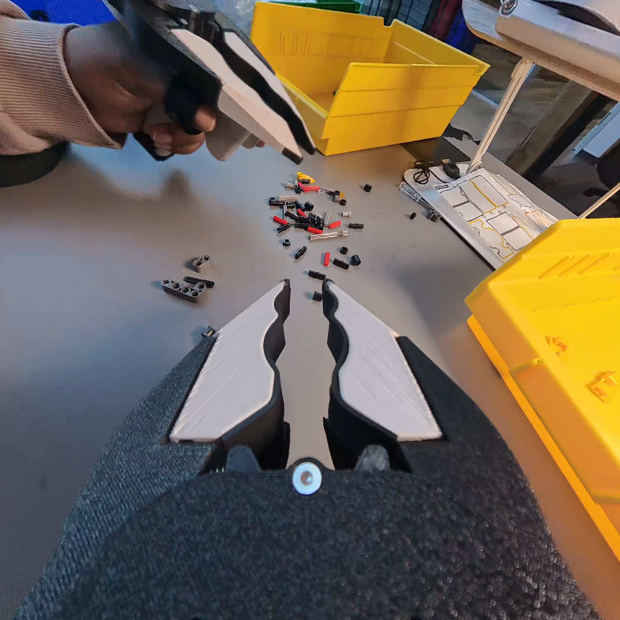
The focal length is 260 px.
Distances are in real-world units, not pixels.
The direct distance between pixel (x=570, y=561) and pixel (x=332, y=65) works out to 26 in.
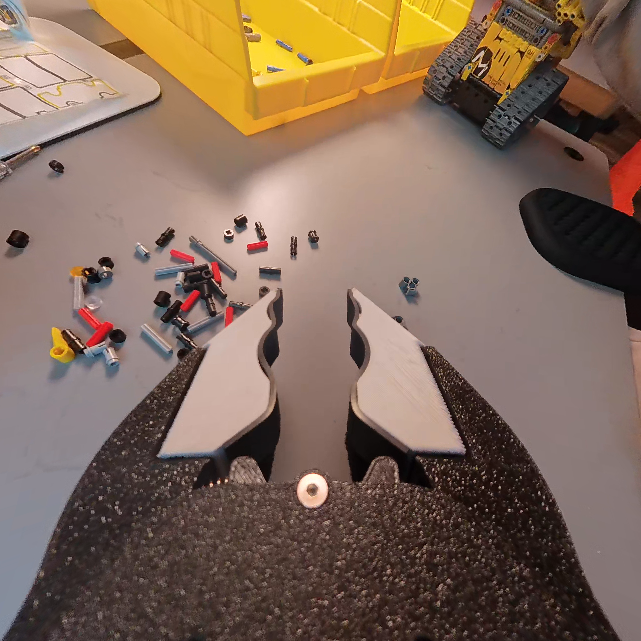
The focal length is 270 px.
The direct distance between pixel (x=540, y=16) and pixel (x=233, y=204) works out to 16 in.
